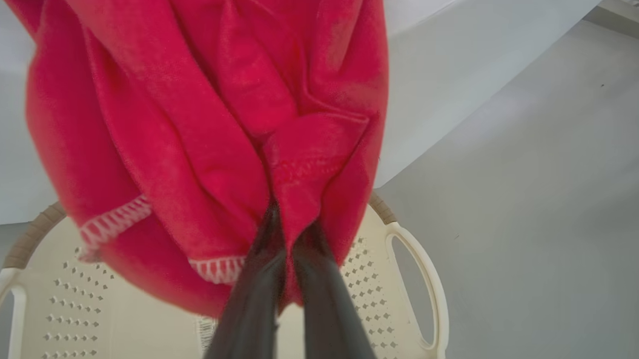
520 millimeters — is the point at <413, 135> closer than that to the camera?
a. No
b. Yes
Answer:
b. Yes
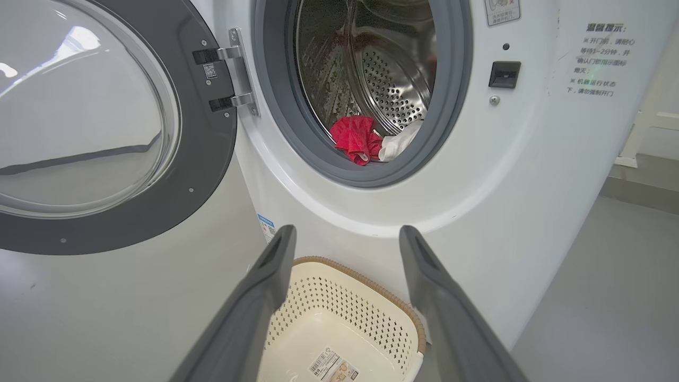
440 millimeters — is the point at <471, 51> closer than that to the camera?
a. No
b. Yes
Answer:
b. Yes
